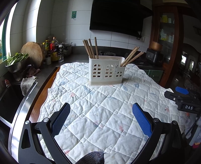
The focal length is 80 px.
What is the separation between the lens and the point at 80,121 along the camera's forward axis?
22.8cm

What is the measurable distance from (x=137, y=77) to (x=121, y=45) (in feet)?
2.930

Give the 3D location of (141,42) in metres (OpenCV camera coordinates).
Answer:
(0.776, -0.757, 1.214)

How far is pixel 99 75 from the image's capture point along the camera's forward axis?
0.390 m

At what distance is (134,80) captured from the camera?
1.626ft

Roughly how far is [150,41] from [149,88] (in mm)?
1363

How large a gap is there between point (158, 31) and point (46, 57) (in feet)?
6.074

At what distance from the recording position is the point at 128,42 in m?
1.186

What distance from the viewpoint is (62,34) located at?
36.25 inches

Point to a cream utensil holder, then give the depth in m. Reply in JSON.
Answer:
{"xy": [106, 70], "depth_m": 0.376}

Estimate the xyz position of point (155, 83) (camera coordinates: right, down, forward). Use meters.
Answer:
(0.404, 0.017, 0.474)

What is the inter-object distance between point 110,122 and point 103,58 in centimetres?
31.0

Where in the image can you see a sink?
[9, 103]

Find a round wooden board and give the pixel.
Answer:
(33, 54)

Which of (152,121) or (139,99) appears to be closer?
(152,121)

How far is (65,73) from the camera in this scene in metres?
0.492

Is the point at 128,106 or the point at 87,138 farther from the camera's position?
the point at 128,106

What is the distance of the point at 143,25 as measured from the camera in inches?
40.44

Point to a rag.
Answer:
(27, 84)

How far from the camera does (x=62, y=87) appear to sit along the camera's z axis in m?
0.370

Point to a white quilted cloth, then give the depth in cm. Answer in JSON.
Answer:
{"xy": [100, 107], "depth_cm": 28.8}

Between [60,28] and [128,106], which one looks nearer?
[128,106]
